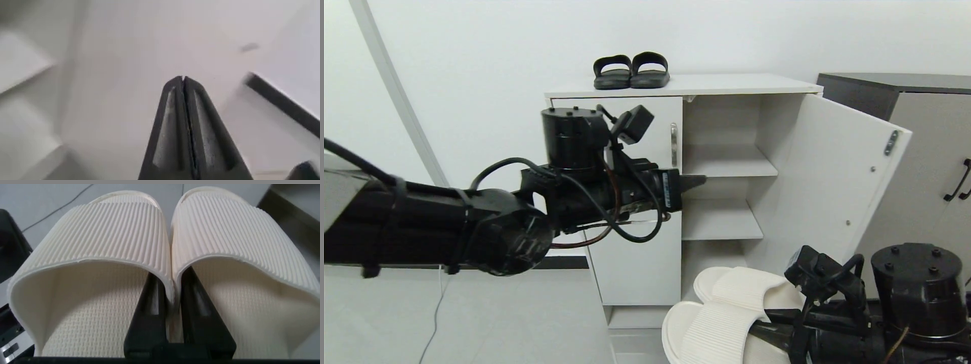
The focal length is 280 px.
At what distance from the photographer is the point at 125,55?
37.4cm

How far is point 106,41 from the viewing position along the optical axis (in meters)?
0.360

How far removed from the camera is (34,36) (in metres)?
0.374

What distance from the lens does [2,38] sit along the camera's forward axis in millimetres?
376

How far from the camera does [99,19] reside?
34.0 cm

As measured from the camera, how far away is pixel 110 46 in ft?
1.194

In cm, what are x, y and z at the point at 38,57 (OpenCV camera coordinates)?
(-16.4, -4.3, 36.9)

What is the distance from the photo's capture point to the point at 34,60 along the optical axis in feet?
1.190

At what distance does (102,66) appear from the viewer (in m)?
0.383

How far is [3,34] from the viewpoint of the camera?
0.383 metres
